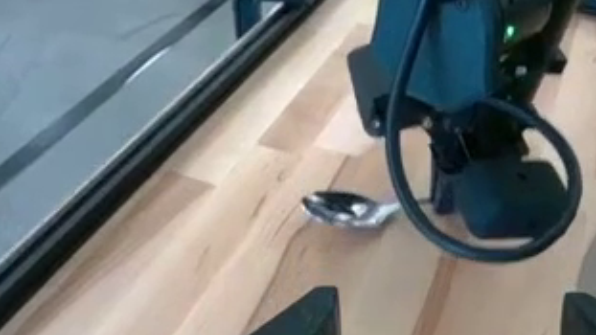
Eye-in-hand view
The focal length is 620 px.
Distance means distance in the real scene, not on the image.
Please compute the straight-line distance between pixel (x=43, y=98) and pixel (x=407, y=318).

2.1 metres.

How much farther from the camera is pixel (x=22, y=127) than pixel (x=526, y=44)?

1.8 metres.

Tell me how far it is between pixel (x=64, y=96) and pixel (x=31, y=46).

0.4 metres.

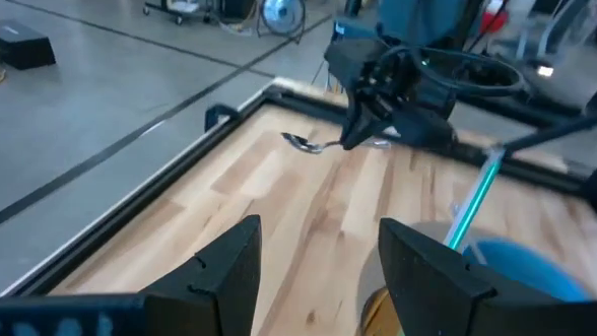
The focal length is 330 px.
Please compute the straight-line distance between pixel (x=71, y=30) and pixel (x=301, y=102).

3.7 metres.

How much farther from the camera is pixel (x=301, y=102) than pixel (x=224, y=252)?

0.7 metres.

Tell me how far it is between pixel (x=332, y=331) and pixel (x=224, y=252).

0.3 metres.

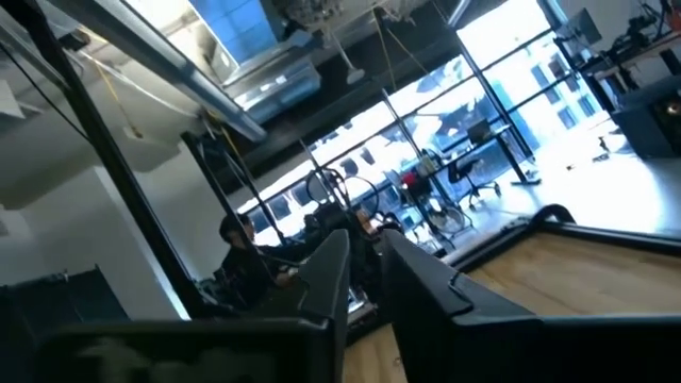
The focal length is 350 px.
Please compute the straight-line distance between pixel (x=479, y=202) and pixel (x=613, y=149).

1.5 metres.

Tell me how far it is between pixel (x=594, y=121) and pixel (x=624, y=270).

4.8 metres.

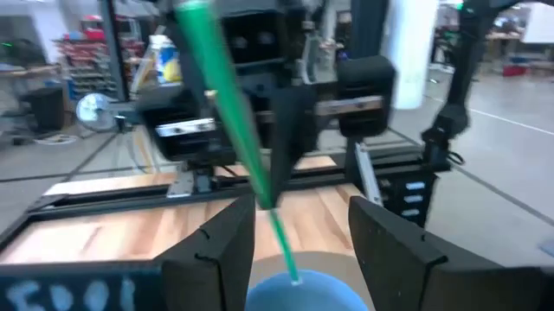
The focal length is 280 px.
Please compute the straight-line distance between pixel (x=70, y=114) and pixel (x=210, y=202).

4.4 metres.

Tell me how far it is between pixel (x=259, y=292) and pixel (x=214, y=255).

0.3 metres.

